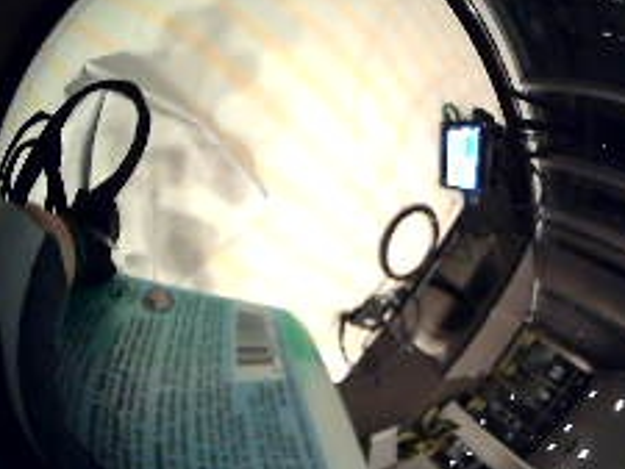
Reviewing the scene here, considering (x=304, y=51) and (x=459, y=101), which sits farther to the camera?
(x=459, y=101)

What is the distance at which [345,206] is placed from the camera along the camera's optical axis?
31.7 cm

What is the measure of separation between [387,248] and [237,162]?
0.26 meters

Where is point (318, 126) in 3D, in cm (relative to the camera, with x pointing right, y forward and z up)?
(0.4, 26.6, 13.6)

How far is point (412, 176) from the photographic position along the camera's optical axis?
0.34 metres

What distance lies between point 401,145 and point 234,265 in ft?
0.97

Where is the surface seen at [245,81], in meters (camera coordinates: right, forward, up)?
(-0.083, 0.221, 0.177)

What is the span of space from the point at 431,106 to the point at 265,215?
1.042 ft

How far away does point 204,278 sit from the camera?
0.28 meters

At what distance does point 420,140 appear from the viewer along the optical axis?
1.047ft

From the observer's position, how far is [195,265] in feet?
0.89

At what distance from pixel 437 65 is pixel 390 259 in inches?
14.24

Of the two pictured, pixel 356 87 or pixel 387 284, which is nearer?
pixel 356 87

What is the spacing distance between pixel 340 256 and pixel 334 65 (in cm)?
27.4

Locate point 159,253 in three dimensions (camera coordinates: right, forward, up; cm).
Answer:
(-19.3, 24.6, -2.4)

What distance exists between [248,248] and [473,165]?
0.36 m

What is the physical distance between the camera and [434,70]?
0.28 meters

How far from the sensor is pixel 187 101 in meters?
0.21

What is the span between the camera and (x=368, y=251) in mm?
357

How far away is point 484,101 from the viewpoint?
0.33m
